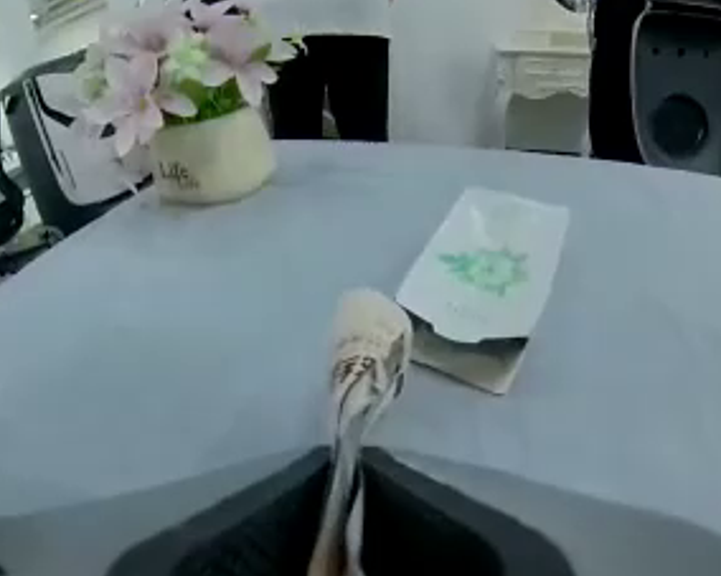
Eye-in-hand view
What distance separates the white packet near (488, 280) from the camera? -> I'd estimate 18.2 centimetres.
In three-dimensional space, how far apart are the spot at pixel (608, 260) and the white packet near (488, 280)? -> Close to 10.7 centimetres.
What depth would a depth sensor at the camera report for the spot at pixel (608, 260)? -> Maybe 22.4 centimetres.
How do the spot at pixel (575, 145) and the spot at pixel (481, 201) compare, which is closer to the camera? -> Closer: the spot at pixel (481, 201)
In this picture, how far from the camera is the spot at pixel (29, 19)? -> Roughly 174.8 centimetres.
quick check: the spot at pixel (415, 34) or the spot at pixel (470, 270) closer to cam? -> the spot at pixel (470, 270)
